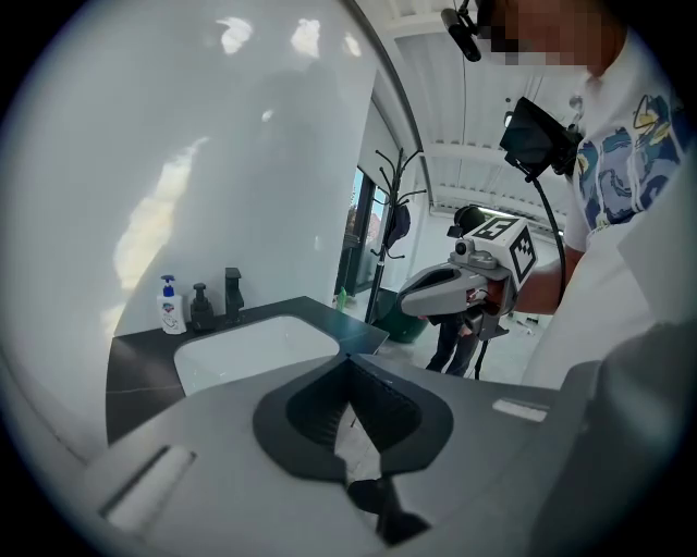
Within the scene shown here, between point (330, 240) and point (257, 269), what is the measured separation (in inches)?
17.85

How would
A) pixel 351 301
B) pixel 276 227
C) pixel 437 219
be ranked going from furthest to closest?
pixel 437 219, pixel 351 301, pixel 276 227

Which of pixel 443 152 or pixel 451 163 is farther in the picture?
pixel 451 163

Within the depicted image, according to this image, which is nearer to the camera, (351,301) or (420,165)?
(351,301)

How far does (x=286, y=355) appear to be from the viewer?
1.678ft

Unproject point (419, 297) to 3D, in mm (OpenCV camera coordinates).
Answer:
(74, 21, 164)

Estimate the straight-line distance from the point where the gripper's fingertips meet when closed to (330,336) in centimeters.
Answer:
46.1

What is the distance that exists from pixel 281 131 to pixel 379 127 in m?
1.42

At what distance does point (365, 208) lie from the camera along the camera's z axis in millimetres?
1657

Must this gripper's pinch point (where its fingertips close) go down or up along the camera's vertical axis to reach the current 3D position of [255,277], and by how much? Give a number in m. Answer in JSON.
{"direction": "up", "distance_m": 0.051}

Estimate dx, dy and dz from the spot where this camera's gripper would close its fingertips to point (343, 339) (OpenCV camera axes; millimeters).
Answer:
(-27, 159, 425)

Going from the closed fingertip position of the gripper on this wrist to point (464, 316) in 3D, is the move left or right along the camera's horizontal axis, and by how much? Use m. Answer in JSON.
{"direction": "right", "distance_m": 0.141}

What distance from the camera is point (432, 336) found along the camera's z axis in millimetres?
2086

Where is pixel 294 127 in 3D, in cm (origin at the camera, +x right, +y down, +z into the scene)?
(-22.0, -60.6, 50.9)

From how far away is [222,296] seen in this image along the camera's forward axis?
1.601 ft

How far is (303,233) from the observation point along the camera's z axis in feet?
2.43

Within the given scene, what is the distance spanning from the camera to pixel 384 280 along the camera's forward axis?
8.251ft

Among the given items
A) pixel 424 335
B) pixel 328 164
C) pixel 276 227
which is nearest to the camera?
pixel 276 227

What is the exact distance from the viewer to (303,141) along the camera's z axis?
1.867 ft

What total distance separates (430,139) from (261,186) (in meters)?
2.60

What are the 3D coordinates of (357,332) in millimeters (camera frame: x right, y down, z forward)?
(33, 208, 599)

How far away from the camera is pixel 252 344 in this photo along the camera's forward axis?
48.1 cm

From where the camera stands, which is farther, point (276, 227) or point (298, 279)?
point (298, 279)

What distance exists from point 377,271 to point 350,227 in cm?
77.1

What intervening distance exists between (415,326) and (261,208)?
1806 millimetres

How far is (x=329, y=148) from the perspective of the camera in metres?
0.70

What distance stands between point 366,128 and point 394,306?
1786 millimetres
